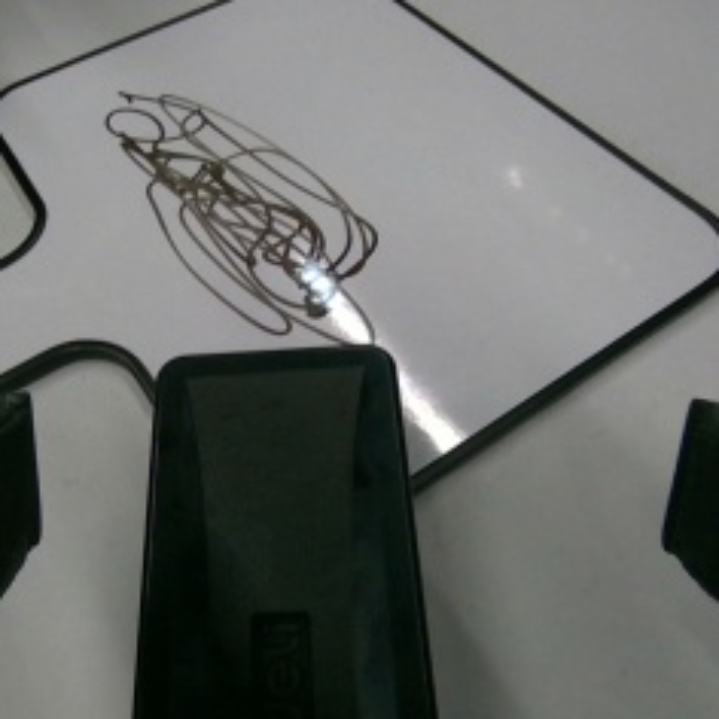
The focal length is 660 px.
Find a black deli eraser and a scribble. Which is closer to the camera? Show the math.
Black deli eraser: pixel (281, 613), depth ≈ 11.1 cm
Scribble: pixel (272, 239), depth ≈ 19.5 cm
Comparison: 11.1 < 19.5
Closer: black deli eraser
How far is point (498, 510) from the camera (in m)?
0.15
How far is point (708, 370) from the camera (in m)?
0.17
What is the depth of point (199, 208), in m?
0.20
